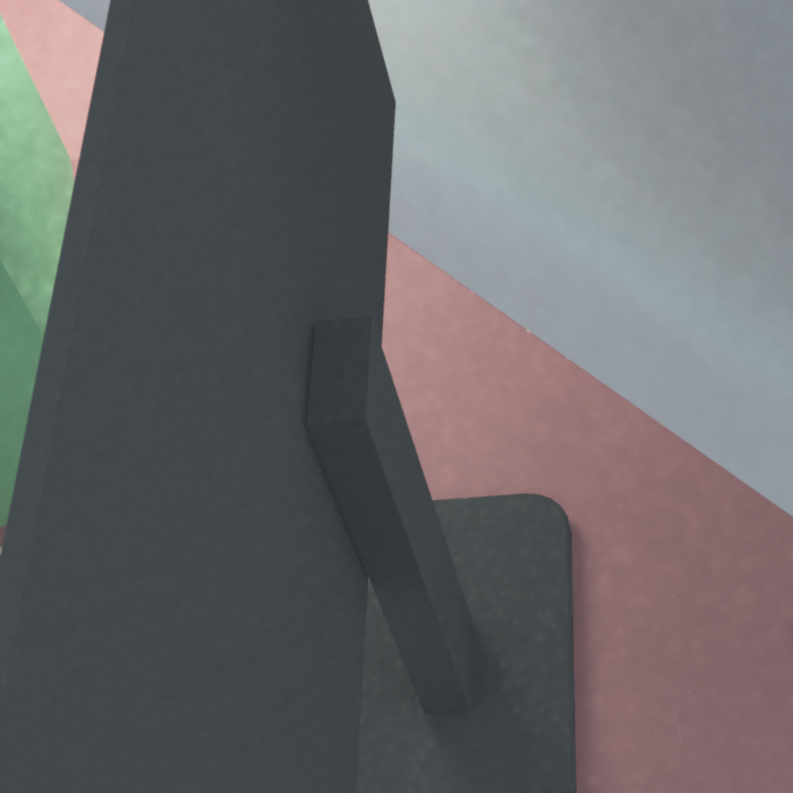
Query: In this image, which is closer: point <113, 235> or point <59, 246>?
A. point <113, 235> B. point <59, 246>
Result: A
Query: Compare the depth of point <667, 662> and point <208, 70>; which is closer to the camera?
A. point <667, 662> B. point <208, 70>
Result: B
Query: the depth at point <513, 705>?
A. 95.8 cm B. 49.0 cm
Result: A
Query: In this picture, how far from the camera is point <59, 146>?
A. 29.2 cm B. 60.6 cm C. 125.7 cm D. 260.9 cm
Result: C
